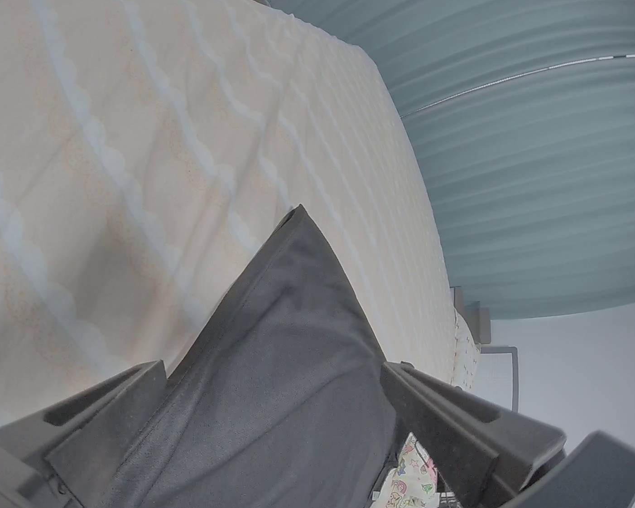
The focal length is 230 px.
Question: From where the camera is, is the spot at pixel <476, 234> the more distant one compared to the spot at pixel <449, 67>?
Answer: yep

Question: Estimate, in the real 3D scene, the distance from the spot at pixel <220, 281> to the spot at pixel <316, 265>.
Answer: 4.5 inches

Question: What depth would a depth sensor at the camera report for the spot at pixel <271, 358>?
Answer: 7.7 inches

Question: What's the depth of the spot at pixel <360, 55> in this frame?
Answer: 29.3 inches

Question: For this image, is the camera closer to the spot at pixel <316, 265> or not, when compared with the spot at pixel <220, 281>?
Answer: nope

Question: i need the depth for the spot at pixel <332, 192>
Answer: 13.4 inches

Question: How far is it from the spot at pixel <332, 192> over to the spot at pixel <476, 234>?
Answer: 60.6 inches

